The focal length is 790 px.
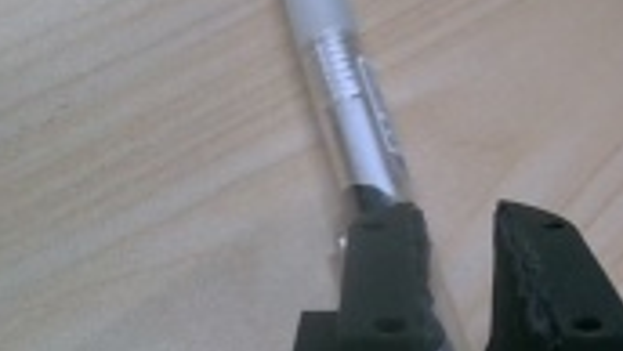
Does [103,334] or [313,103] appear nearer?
[103,334]

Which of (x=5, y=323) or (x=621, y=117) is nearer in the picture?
(x=5, y=323)

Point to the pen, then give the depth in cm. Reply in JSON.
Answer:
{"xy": [338, 95], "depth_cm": 14.3}

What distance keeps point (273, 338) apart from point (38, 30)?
0.236ft

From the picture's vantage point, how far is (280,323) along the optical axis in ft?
0.405

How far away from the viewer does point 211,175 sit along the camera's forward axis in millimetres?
136

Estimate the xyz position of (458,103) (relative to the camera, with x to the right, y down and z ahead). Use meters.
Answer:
(0.029, -0.014, 0.153)

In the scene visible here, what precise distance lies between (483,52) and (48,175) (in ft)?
0.286

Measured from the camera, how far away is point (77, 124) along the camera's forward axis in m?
0.138

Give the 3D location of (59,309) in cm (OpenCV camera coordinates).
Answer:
(-3.7, 2.0, 12.0)

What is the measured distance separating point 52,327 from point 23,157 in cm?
3.1

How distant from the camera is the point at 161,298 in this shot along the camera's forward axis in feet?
0.404

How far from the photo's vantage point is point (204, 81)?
14.7cm

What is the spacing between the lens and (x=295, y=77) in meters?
0.151

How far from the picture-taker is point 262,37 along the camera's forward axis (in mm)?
155

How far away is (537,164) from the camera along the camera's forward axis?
14.8 cm

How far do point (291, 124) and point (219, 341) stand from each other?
44 millimetres
